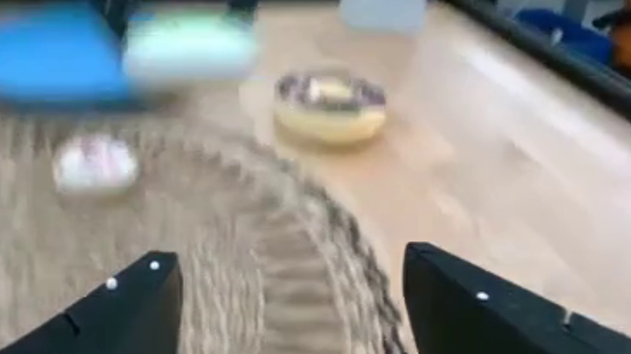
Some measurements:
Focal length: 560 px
How far should the end effector advance along its axis to be level with the small yellow donut at 329,104? 0.288 metres
Please say if the small yellow donut at 329,104 is on the left or right of the tool. right
